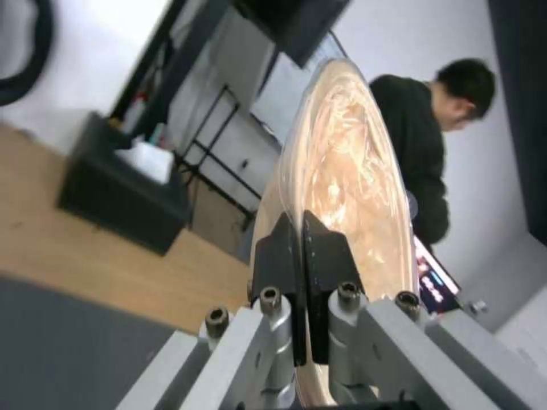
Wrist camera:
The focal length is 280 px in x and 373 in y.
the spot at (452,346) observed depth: 7.6 cm
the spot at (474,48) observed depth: 270.7 cm
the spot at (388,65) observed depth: 266.8 cm
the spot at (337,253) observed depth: 11.6 cm
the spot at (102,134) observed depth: 47.6 cm
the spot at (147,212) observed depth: 50.3 cm
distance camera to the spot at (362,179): 20.8 cm
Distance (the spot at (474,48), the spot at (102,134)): 337.2 cm
